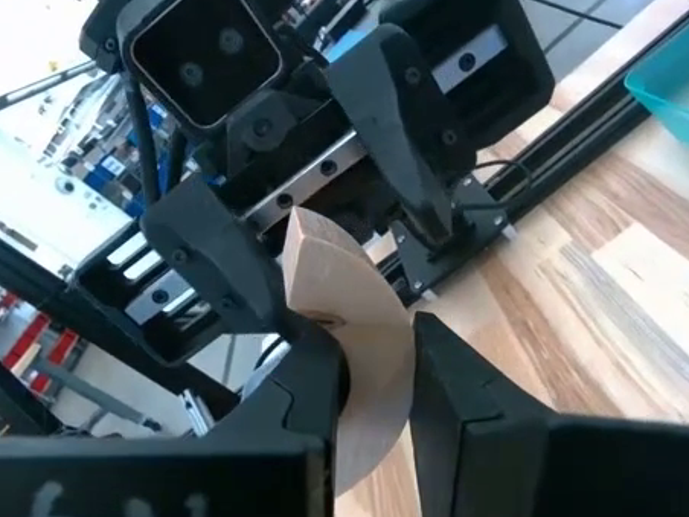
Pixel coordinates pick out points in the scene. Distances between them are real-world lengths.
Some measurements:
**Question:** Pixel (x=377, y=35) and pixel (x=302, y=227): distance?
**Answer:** That's roughly 88 mm.

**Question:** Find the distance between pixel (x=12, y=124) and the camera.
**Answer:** Estimated at 3893 mm.

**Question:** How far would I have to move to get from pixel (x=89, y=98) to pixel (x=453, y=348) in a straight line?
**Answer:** I'd say 5041 mm.

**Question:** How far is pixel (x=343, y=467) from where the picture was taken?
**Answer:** Somewhere near 97 mm.

